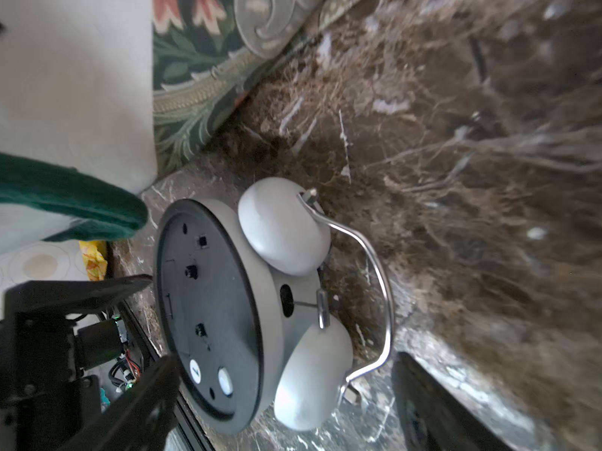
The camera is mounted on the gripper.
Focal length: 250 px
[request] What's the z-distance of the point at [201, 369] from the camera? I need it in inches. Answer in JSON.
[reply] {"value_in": 5.6}
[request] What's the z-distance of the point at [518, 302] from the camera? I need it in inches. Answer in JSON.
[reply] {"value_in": 3.7}
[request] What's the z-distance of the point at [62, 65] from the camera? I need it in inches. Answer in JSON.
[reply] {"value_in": 3.1}
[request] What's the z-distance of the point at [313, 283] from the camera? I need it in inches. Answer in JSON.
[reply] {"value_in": 5.1}
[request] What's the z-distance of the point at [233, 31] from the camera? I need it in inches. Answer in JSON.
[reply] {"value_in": 4.0}
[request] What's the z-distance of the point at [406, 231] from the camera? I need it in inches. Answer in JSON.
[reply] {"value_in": 4.5}
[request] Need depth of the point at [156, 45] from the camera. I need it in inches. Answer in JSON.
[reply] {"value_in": 3.6}
